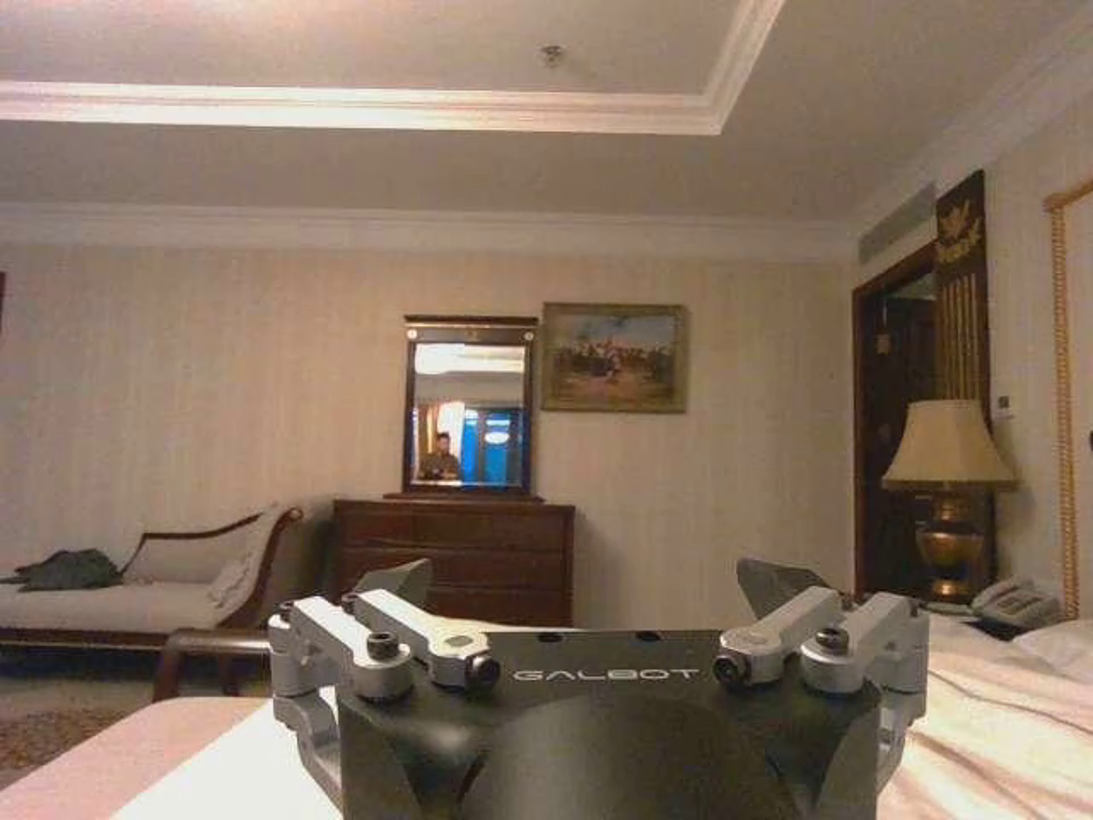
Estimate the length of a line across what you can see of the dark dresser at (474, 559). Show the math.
Physical span ≈ 109.6 cm
Endpoints: (334, 551), (571, 565)
Span in pixels = √((571 − 334)² + (565 − 551)²) = 237 px
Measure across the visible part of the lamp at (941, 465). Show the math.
Physical span ≈ 54.6 cm
Endpoints: (913, 404), (981, 552)
Span in pixels = √((981 − 913)² + (552 − 404)²) = 163 px
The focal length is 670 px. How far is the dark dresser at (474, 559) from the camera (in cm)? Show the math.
Distance from the camera = focal length × physical span ÷ span in pixels = 670 × 109.6 ÷ 237 = 309.8 cm
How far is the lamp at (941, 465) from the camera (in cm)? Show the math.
Distance from the camera = focal length × physical span ÷ span in pixels = 670 × 54.6 ÷ 163 = 224.4 cm
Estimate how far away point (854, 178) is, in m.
3.171
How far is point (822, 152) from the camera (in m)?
2.942
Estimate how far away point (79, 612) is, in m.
2.864
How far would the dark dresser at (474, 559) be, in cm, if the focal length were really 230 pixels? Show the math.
Distance from the camera = focal length × physical span ÷ span in pixels = 230 × 109.6 ÷ 237 = 106.4 cm
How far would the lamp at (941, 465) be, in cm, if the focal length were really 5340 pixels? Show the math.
Distance from the camera = focal length × physical span ÷ span in pixels = 5340 × 54.6 ÷ 163 = 1788.7 cm
